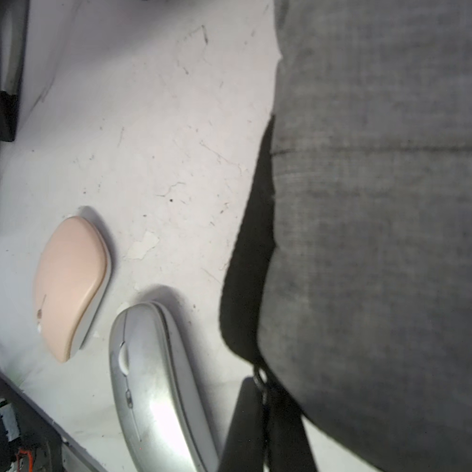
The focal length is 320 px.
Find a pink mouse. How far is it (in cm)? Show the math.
Location: (69, 278)
Edge pixels: (45, 340), (93, 224)
Size in pixels = sqrt((93 - 45)**2 + (340 - 224)**2) = 126 px
Actual size ~ 8.4 cm
Distance from the camera = focal length * actual size / size in pixels = 320 * 8.4 / 126 = 21.3 cm
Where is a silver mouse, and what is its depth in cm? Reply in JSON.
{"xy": [154, 402], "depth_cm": 15.7}
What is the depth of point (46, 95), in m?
0.245
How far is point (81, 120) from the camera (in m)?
0.218
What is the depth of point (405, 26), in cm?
6.5
